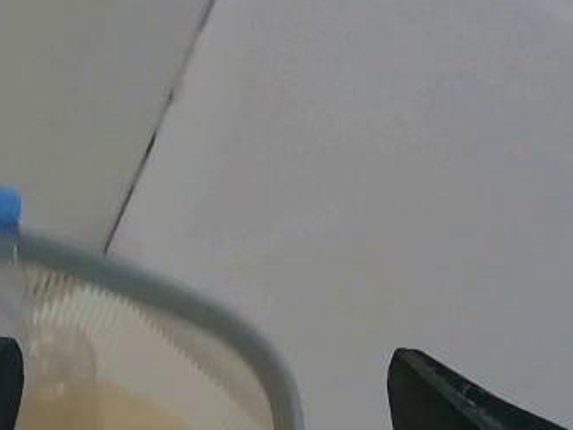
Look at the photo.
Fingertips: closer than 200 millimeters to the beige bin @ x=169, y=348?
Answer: No.
